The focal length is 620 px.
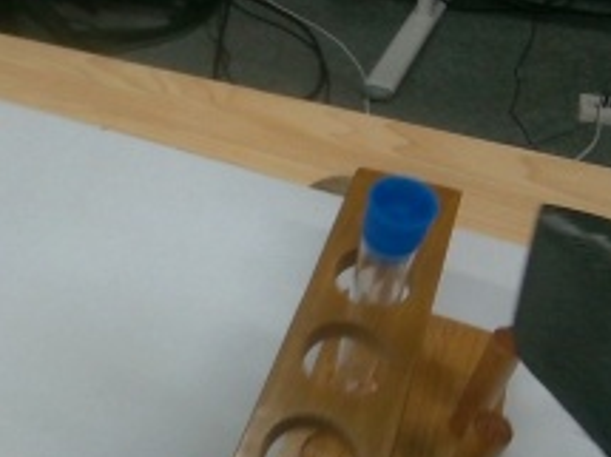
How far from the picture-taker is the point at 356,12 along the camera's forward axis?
1727mm

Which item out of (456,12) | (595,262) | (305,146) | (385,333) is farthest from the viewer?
(456,12)

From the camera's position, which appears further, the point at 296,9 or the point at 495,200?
the point at 296,9

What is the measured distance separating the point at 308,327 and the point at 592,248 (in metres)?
0.101

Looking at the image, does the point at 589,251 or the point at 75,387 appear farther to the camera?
the point at 75,387

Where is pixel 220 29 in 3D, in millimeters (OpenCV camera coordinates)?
(-236, -549, 1671)

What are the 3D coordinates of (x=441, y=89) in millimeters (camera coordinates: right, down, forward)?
(301, -319, 1478)

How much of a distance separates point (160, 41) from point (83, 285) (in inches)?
57.81

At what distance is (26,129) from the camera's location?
0.366 m

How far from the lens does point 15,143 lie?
0.356 meters

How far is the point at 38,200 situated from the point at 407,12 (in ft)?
5.140

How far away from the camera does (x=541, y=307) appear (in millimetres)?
93

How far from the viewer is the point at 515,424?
0.828ft

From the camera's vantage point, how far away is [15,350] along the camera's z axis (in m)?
0.260

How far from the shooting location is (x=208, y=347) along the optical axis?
0.877 feet

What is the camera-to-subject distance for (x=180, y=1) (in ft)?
5.217

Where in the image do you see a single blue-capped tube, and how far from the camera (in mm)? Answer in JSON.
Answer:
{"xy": [390, 251], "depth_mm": 159}

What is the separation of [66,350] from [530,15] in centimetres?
170.0
